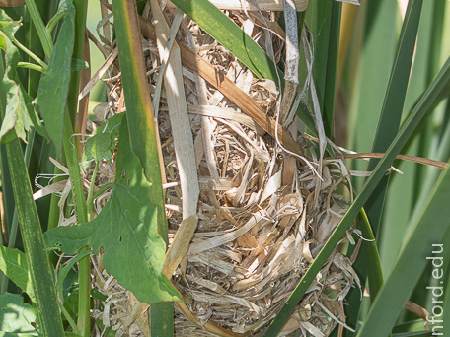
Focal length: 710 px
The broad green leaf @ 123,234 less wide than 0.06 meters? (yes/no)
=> yes
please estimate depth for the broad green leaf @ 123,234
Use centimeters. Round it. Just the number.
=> 27
